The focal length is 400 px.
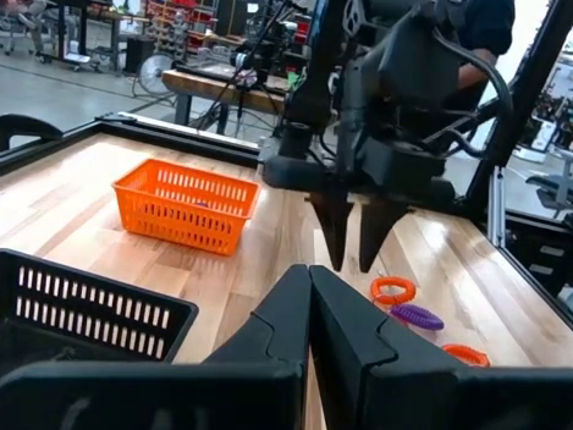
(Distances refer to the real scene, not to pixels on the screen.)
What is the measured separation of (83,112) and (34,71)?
139.6cm

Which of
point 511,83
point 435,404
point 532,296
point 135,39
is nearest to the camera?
point 435,404

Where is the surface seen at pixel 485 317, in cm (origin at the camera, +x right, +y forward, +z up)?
(23.1, 46.0, -11.8)

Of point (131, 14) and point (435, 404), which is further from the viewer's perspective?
point (131, 14)

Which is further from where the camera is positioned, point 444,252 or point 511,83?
point 511,83

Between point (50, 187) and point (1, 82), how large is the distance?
4219 mm

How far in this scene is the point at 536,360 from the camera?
0.405m

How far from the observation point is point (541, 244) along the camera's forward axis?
2.666ft

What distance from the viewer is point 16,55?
4.381 meters

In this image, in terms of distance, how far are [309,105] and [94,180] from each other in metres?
0.367

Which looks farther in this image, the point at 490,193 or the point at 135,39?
the point at 135,39

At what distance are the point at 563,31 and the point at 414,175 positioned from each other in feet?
1.690

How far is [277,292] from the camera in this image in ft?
0.282

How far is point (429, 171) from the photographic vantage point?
33.8 cm

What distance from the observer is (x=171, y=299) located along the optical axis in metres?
0.275

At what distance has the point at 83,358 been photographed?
0.274 m

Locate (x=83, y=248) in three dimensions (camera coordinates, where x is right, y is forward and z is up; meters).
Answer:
(-0.207, 0.398, -0.034)

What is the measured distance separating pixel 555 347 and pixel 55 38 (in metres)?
5.239

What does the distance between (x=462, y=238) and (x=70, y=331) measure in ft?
1.996

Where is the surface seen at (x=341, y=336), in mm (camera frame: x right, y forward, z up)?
(10, 73, -22)

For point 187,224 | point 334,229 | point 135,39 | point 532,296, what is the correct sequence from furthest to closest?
1. point 135,39
2. point 532,296
3. point 187,224
4. point 334,229

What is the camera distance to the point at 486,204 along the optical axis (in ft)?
2.494

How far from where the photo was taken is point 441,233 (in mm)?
676
